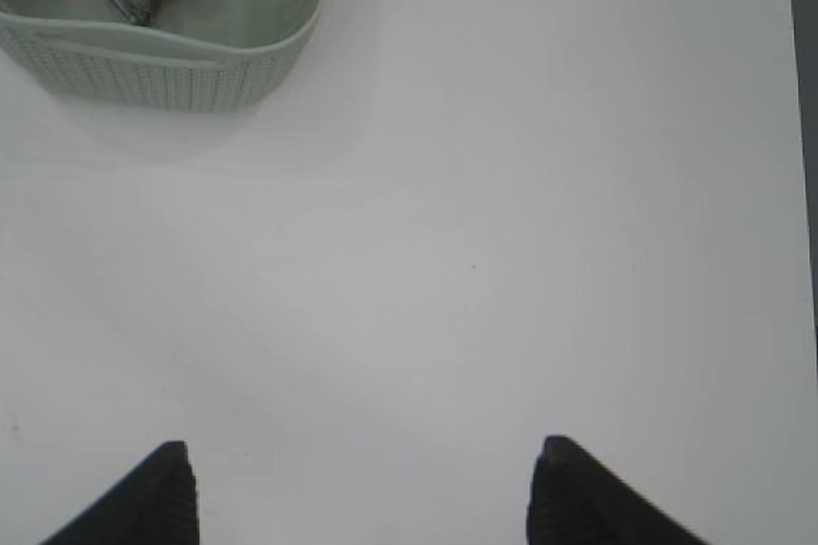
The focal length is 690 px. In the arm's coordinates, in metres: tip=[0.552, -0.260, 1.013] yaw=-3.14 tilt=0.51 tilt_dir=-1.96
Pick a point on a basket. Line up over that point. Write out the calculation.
Basket: pixel (212, 55)
Going straight down, the gripper lands at: (256, 384)
Error right in the image ≈ -0.023 m
Error up in the image ≈ 0.132 m
Image right, in the arm's axes = (cos(yaw), sin(yaw)) = (cos(-3.14), sin(-3.14)) = (-1.000, -0.002)
Image up, in the arm's axes = (-sin(yaw), cos(yaw)) = (0.002, -1.000)
Move = error right · image right + error up · image up = -0.023 · (-1.000, -0.002) + 0.132 · (0.002, -1.000) = (0.023, -0.132) m
Target = tip + move = (0.552, -0.260) + (0.023, -0.132) = (0.575, -0.392) m
Length of the move = √(0.023² + (-0.132)²) = 0.134 m
Already lined up (within 0.02 m)? 0.134 ≥ 0.02, so no
